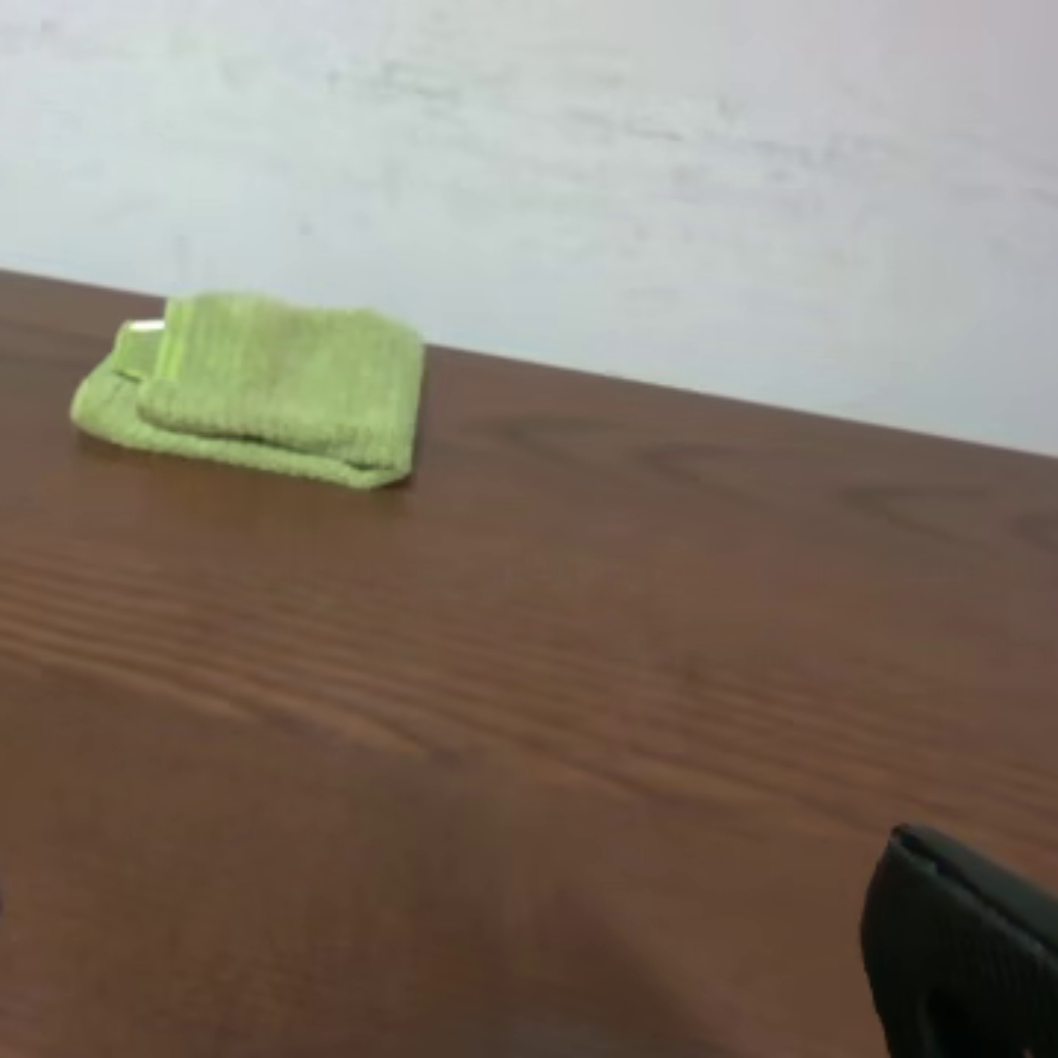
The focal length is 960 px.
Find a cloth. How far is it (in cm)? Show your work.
Pixel: (271, 383)
Edge pixels: (113, 355), (414, 409)
Size in the image = √((414 − 113)² + (409 − 355)²) = 306 px
Actual size ≈ 15.7 cm
Depth = focal length × actual size ÷ size in the image = 960 × 15.7 ÷ 306 = 49.3 cm
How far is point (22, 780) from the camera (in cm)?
29.8
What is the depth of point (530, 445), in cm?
52.3
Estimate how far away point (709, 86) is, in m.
0.540
